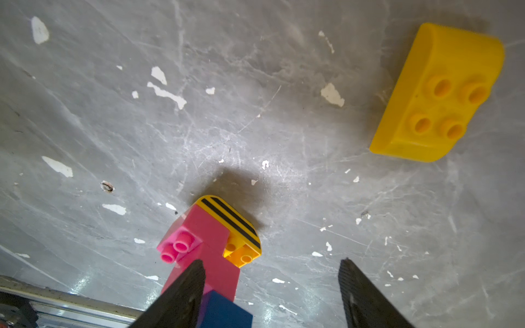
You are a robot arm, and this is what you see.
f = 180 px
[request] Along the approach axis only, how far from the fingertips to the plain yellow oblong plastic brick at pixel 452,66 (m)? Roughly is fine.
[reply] 0.03 m
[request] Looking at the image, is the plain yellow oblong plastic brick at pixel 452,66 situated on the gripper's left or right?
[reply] right
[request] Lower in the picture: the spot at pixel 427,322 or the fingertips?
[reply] the spot at pixel 427,322
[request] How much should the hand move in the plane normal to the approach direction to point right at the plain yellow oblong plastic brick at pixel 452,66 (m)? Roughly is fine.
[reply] right 0.08 m, up 0.09 m
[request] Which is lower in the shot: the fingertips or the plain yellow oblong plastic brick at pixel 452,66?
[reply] the fingertips
